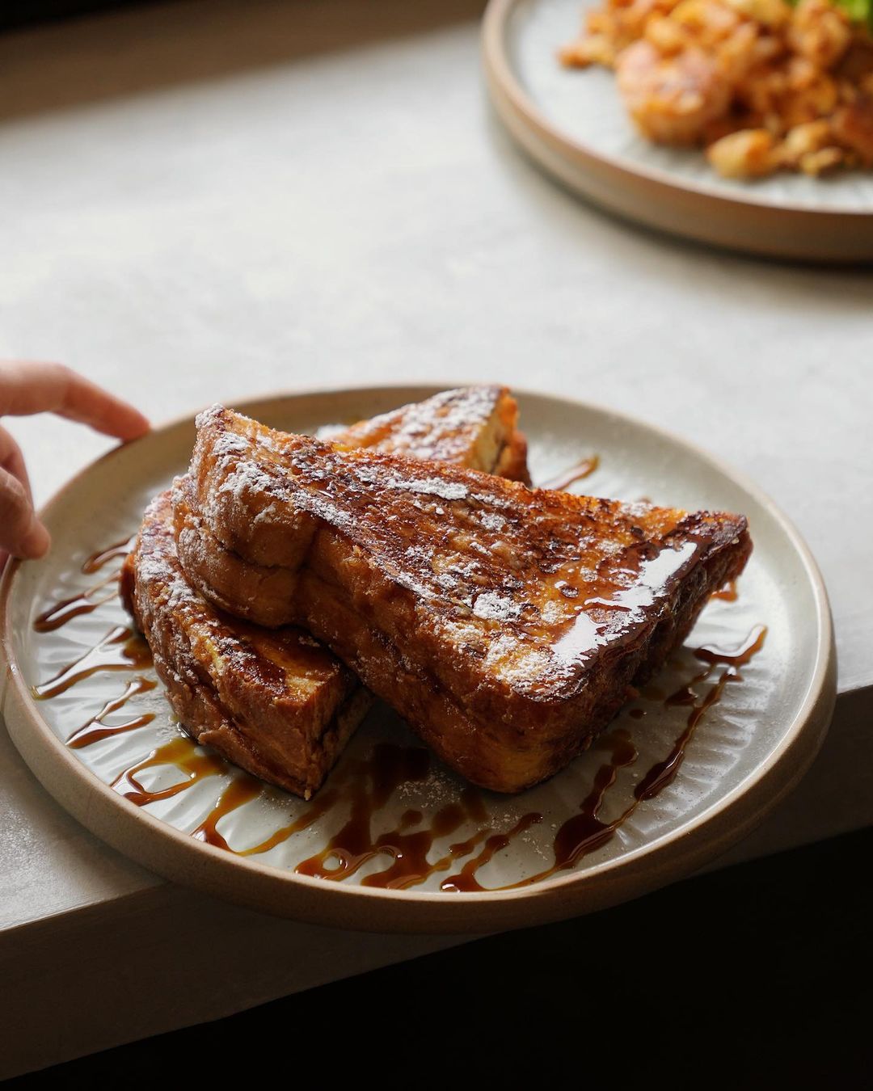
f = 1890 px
Let me check the distance from the surface at (587,853) to the stacked french toast at (411,591). In centimetres, please.
Answer: 8 cm
Which is the more distant of the stacked french toast at (411,591) and the surface at (142,485)?
Answer: The surface at (142,485)
Could you work out the distance between the surface at (65,923) and the surface at (225,817) in centimetres?
Answer: 5 cm
depth from camera for the surface at (587,853)
In centimetres, please.
Answer: 50 cm
